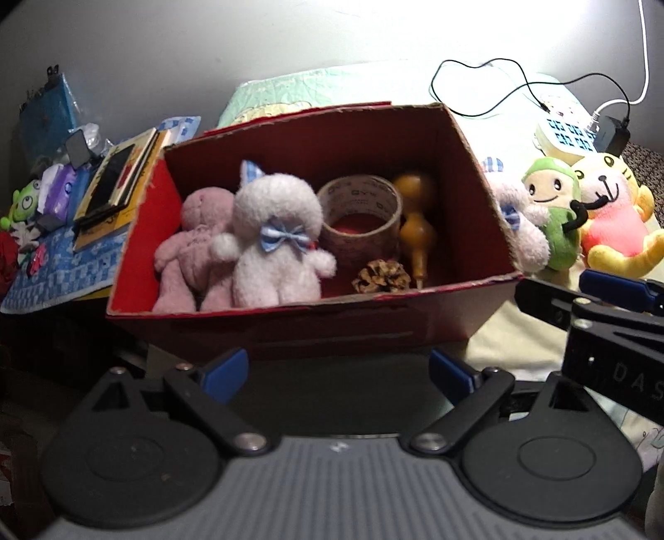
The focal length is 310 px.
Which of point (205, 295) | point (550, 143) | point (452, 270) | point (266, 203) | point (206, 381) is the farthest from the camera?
point (550, 143)

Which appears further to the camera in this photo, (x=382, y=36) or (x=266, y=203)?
(x=382, y=36)

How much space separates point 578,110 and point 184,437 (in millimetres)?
758

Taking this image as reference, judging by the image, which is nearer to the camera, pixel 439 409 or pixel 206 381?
pixel 206 381

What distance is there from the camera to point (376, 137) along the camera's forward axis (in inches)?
11.00

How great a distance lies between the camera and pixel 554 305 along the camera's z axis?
0.13 metres

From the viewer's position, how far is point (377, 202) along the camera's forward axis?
32.7 cm

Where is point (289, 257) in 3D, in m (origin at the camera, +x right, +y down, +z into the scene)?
(-0.040, -0.014, 0.229)

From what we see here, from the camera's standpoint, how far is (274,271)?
0.22m

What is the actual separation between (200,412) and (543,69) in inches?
33.57

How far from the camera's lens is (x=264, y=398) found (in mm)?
267

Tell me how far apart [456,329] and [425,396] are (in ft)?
0.23

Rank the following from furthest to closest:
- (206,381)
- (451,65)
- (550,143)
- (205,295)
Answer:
(451,65) > (550,143) > (205,295) > (206,381)

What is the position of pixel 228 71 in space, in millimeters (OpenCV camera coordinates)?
(-244, -439, 525)

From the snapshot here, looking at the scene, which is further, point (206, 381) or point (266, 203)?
point (266, 203)

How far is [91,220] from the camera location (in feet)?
1.35

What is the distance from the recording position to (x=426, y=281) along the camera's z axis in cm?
29.0

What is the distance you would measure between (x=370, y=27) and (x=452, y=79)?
193 mm

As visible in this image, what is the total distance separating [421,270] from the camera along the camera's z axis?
278 millimetres

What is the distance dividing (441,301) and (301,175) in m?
0.21

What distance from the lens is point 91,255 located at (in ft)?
1.28

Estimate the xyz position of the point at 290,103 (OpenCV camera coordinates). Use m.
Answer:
(-0.093, -0.309, 0.487)

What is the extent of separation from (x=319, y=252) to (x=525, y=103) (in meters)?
0.52
